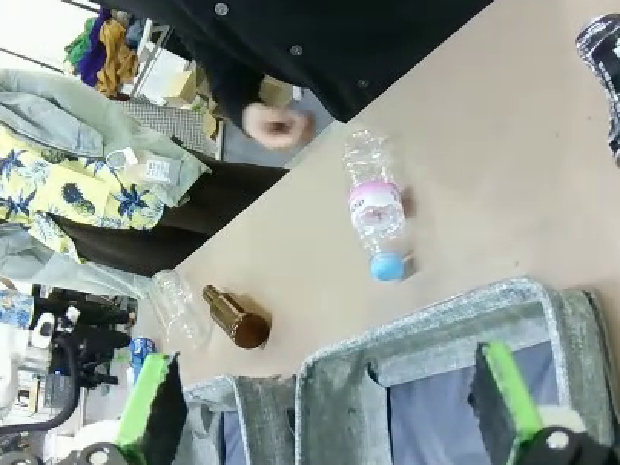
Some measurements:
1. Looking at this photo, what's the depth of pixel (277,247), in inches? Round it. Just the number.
32
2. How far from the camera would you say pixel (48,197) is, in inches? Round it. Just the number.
47
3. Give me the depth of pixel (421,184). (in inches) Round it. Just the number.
22
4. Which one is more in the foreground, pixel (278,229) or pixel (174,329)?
pixel (278,229)
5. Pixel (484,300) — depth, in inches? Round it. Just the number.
14
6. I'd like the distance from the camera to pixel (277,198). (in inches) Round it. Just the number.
33
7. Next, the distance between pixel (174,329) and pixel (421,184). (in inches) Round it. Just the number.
28
